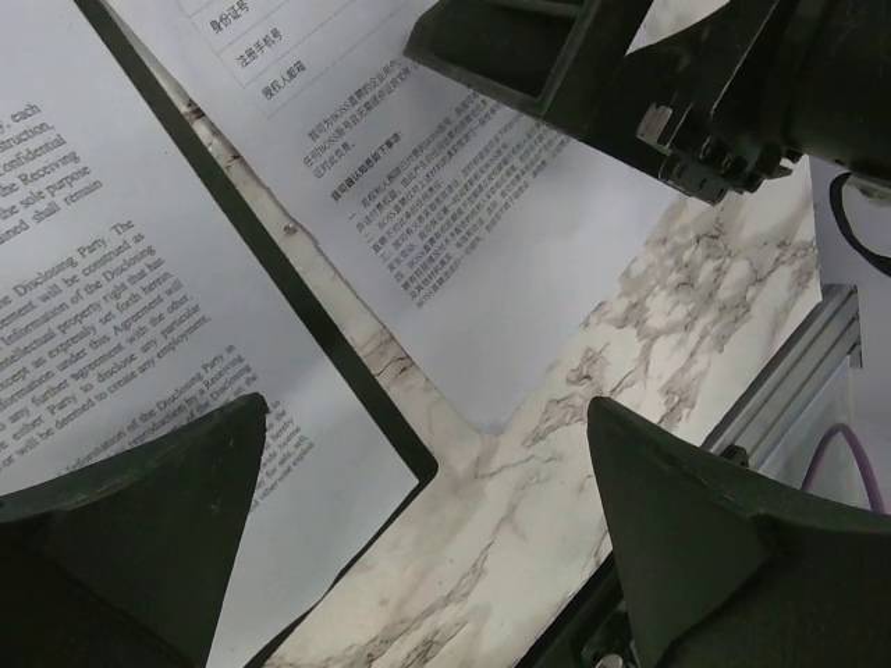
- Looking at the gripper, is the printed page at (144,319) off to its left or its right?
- left
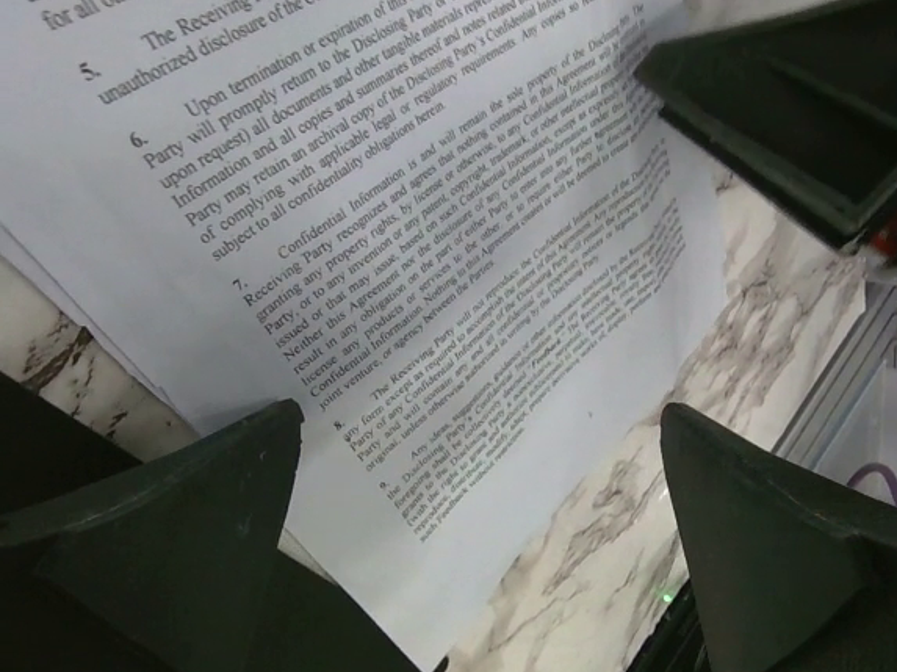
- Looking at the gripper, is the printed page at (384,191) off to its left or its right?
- left
